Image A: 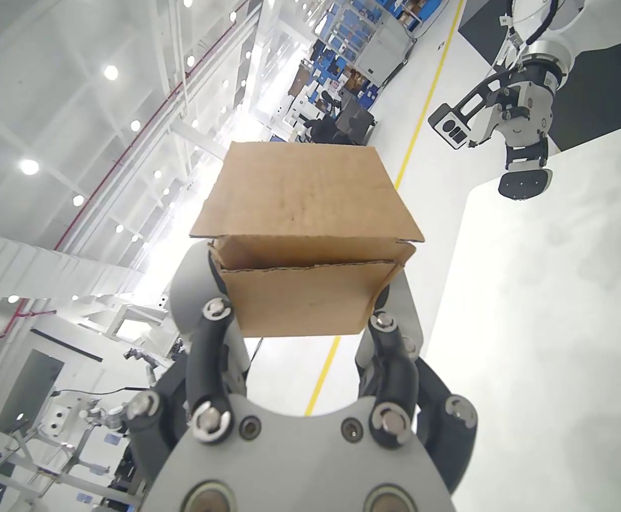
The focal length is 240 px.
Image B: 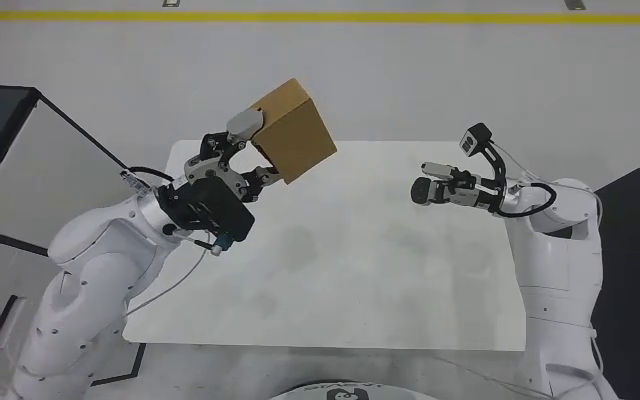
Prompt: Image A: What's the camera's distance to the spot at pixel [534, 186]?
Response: It's 1.0ft away.

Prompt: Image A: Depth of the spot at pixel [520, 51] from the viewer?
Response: Its depth is about 0.9ft.

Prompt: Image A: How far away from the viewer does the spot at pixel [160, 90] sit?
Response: It's roughly 18.1ft from the lens.

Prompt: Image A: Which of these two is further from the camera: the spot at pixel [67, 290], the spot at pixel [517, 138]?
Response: The spot at pixel [67, 290] is farther.

